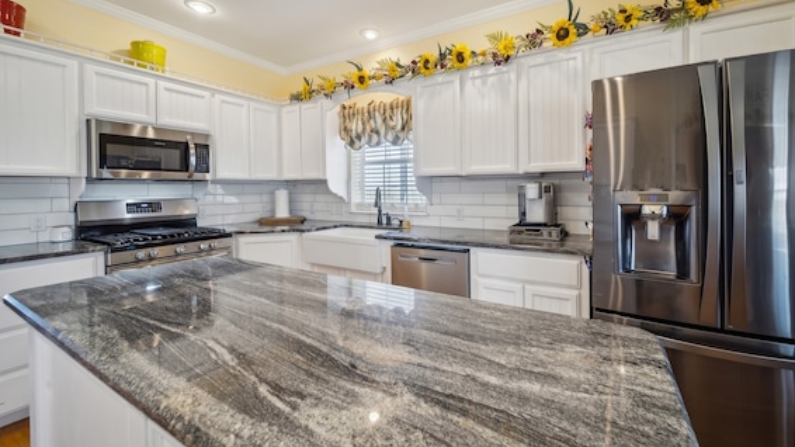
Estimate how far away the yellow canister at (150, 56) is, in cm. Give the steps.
Edge pixels: (129, 55), (166, 55)
Physical size ≈ 29.4 cm
Apparent size = 166 − 129 = 37 px
Focal length ≈ 350 px
Depth = focal length × physical size ÷ apparent size = 350 × 29.4 ÷ 37 = 278.1 cm
